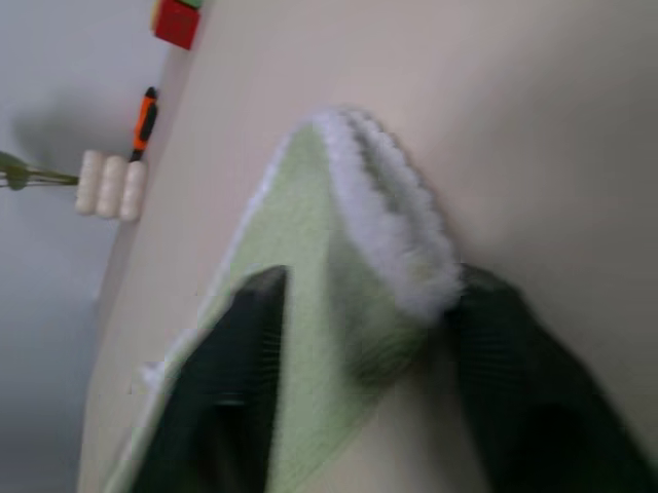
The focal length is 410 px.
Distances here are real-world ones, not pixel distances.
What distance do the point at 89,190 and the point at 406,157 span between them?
0.535 metres

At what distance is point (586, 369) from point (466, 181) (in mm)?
46

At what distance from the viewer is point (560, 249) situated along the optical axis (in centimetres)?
8.0

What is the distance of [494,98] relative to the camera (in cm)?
9.9

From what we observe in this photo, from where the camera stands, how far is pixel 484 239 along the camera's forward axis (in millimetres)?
87

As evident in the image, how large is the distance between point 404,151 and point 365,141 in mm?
15

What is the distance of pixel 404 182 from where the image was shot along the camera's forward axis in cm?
10.8

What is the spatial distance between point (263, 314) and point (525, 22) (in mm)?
92

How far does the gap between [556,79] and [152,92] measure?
0.616 meters

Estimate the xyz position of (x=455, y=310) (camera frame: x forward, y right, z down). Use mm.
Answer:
(80, 26, 13)

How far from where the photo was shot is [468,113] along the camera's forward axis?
0.334ft

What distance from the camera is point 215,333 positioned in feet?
0.233

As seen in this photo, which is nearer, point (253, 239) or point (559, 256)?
point (559, 256)

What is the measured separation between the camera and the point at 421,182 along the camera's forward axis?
0.346ft

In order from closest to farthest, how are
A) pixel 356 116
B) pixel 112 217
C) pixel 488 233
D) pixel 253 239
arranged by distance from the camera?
1. pixel 488 233
2. pixel 356 116
3. pixel 253 239
4. pixel 112 217

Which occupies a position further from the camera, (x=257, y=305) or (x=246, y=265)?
(x=246, y=265)

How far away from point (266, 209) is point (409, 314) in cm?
11.0

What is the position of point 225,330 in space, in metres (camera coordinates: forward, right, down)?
(0.071, -0.017, 0.015)

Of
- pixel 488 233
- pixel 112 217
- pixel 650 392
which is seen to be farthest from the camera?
pixel 112 217

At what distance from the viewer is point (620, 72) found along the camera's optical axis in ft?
0.261

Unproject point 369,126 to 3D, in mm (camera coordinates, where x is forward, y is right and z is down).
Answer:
(125, 14, -37)

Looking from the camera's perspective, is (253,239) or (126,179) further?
(126,179)

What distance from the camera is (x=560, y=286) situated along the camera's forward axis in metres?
0.078
